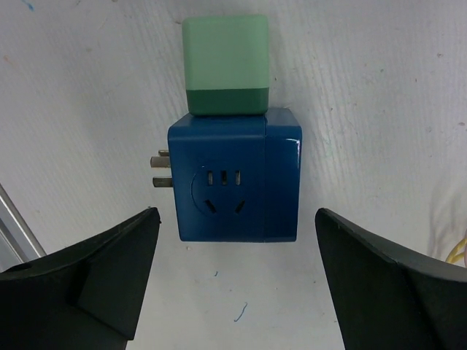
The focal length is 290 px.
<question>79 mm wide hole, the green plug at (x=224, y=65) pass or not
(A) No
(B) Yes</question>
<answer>B</answer>
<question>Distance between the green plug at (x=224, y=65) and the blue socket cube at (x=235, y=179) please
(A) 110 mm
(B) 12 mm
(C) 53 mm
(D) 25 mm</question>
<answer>C</answer>
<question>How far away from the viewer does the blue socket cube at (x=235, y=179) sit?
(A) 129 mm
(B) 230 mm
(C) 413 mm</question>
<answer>A</answer>
